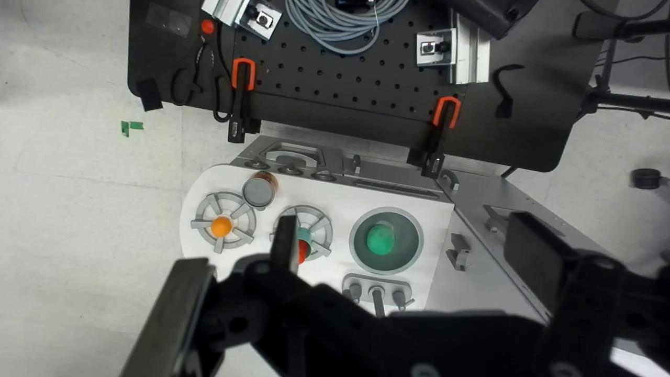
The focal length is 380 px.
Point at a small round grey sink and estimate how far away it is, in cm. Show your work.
Pixel: (409, 245)
Endpoints: (349, 241), (423, 241)
Size in the image = 423 - 349 = 74 px
Actual size ≈ 16.2 cm
Depth = focal length × actual size / size in the image = 380 × 16.2 / 74 = 83.2 cm
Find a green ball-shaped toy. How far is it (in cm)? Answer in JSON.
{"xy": [380, 240], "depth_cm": 84.7}
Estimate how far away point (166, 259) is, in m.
1.521
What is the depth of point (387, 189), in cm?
84.7
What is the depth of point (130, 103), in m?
1.327
